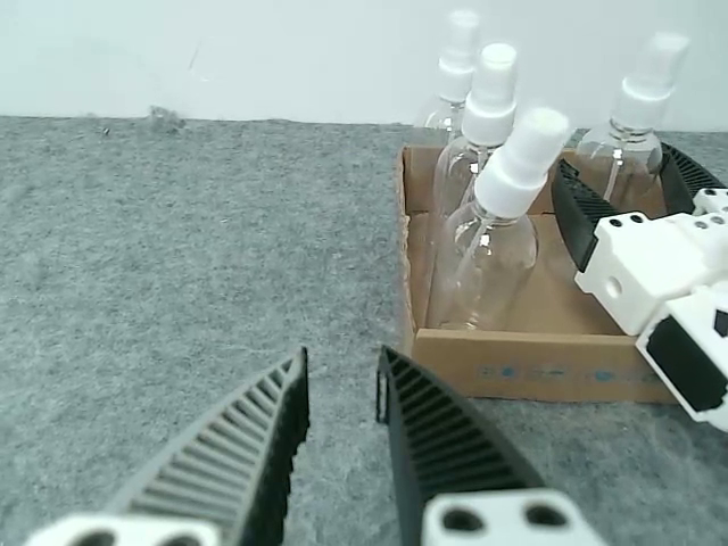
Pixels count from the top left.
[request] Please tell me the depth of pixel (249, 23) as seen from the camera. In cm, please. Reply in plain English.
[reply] From the lens, pixel (249, 23) is about 39.8 centimetres away.
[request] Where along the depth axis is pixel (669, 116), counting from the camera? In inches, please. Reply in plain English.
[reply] Along the camera's viewing axis, pixel (669, 116) is 17.0 inches out.
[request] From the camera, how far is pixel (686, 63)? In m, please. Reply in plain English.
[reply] From where the picture was taken, pixel (686, 63) is about 0.399 metres away.
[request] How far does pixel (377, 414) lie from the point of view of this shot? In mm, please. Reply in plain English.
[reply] From the lens, pixel (377, 414) is about 254 millimetres away.
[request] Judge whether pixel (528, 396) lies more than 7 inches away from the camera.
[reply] Yes
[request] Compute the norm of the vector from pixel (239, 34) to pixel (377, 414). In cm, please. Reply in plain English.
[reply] Pixel (239, 34) and pixel (377, 414) sit about 31.6 centimetres from each other.
